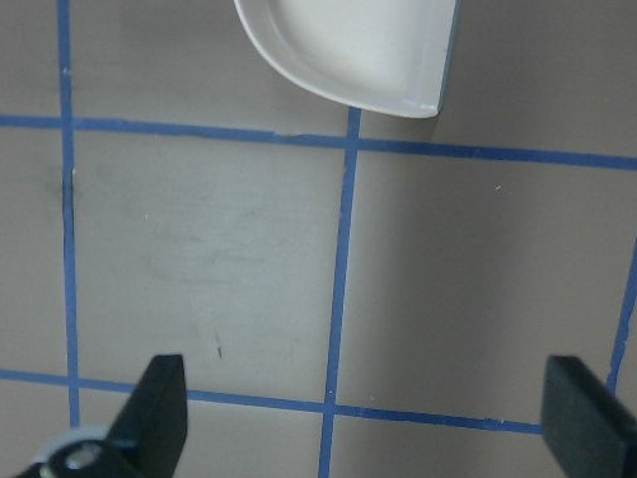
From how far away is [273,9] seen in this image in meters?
0.461

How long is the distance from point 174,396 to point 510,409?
1.422ft

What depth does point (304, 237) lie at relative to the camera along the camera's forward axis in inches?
19.26

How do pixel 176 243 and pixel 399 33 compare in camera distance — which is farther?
pixel 176 243

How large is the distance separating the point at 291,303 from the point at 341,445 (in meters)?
0.134

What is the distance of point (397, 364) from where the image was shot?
19.74 inches

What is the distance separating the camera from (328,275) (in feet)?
1.618

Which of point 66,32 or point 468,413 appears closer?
point 66,32

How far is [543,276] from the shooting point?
0.484 meters

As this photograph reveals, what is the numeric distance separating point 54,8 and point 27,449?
0.382 metres

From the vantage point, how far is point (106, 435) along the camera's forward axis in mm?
107

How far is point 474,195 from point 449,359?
140 mm

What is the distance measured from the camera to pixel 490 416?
50.4 centimetres

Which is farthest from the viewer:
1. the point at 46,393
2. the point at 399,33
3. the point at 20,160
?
the point at 46,393

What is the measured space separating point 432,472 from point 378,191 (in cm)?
25.0

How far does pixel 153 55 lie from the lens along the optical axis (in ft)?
1.542

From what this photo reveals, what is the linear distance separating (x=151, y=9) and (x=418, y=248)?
28.8cm

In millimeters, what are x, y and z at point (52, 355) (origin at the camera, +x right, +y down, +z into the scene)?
(-232, 101, 513)

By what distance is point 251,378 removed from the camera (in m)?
0.510

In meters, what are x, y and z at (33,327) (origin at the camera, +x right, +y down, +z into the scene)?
(-0.246, 0.077, 0.509)

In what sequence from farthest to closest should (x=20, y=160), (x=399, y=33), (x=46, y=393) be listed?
(x=46, y=393), (x=20, y=160), (x=399, y=33)

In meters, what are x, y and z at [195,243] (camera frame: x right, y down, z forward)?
(-0.103, 0.004, 0.493)

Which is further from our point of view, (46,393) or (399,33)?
(46,393)
